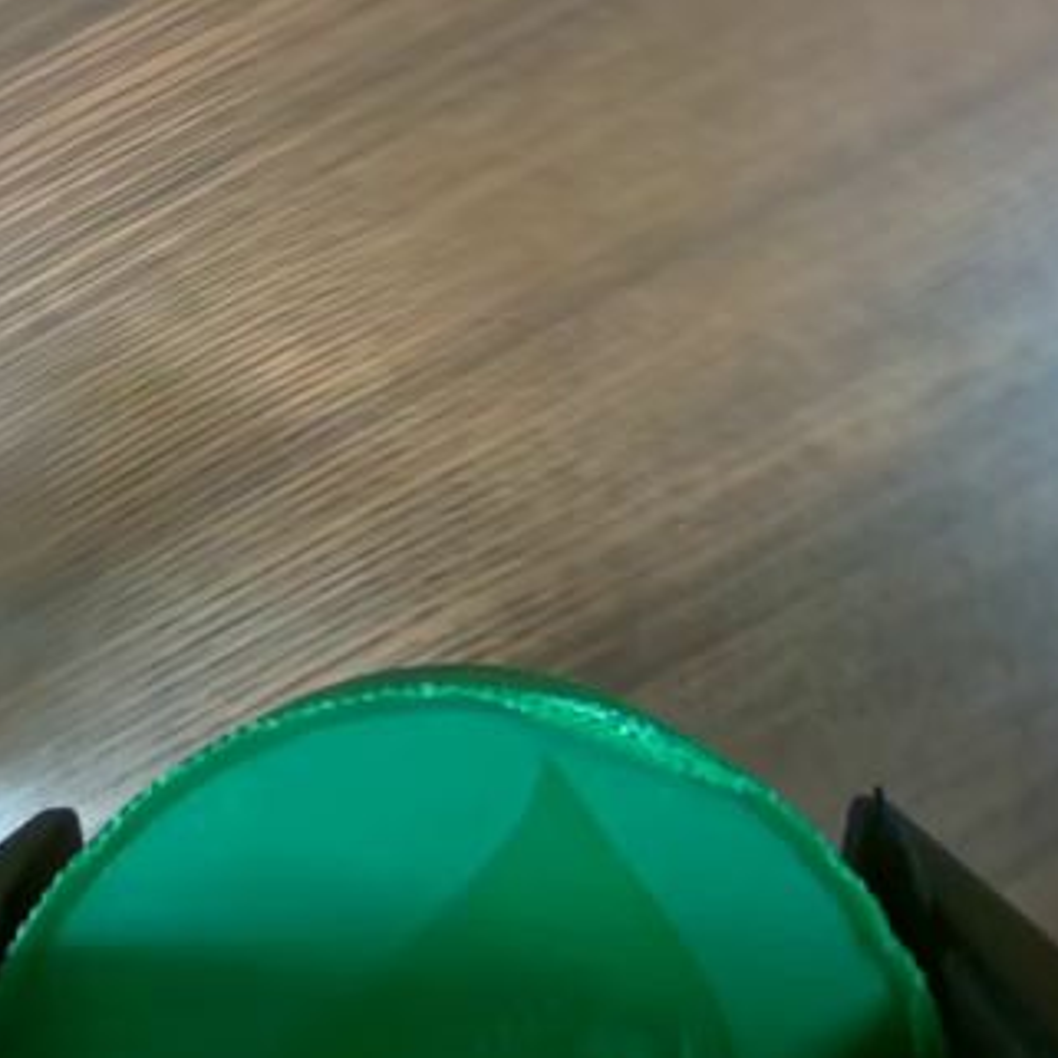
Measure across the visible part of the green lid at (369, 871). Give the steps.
Real size: about 5.2 cm
Edge pixels: (67, 871), (848, 871)
Size in the image = 848 - 67 = 781 px
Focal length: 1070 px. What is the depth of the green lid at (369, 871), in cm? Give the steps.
Distance = focal length * real size / size in the image = 1070 * 5.2 / 781 = 7.1 cm
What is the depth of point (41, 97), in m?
0.218
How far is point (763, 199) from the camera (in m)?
0.214
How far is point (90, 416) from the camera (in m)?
0.210
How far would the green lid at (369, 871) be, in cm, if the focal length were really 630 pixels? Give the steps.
Distance = focal length * real size / size in the image = 630 * 5.2 / 781 = 4.2 cm
